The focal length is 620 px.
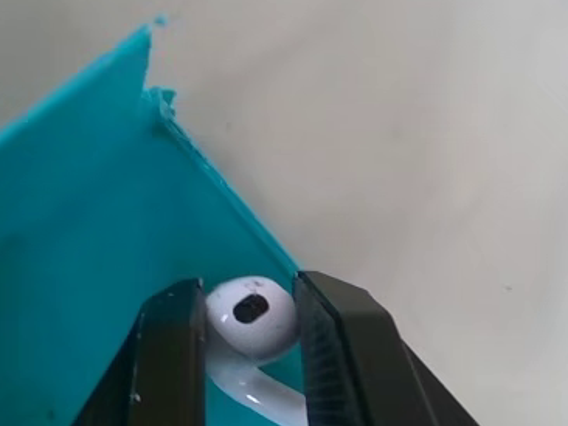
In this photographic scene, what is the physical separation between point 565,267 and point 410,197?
0.137 ft

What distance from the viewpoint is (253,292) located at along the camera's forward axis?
0.318 ft

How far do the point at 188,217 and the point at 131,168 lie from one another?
0.015 m

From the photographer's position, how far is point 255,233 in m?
0.123

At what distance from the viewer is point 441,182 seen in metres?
0.143

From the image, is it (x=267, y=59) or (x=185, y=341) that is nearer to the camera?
(x=185, y=341)

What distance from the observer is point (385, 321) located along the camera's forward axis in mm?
78

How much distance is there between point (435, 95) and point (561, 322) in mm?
60

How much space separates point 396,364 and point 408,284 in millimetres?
66

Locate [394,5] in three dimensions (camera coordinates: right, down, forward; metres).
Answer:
(0.025, -0.048, 0.146)

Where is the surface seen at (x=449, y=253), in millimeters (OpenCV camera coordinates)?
(36, 9, 140)

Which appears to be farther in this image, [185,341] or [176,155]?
[176,155]

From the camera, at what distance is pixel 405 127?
0.142 metres

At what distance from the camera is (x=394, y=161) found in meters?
0.140

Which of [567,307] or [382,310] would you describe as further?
[567,307]

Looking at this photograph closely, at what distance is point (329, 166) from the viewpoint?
133 mm

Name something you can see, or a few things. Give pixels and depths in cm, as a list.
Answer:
- glossy earbud (249,312): 9.5 cm

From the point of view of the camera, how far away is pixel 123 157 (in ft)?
0.363
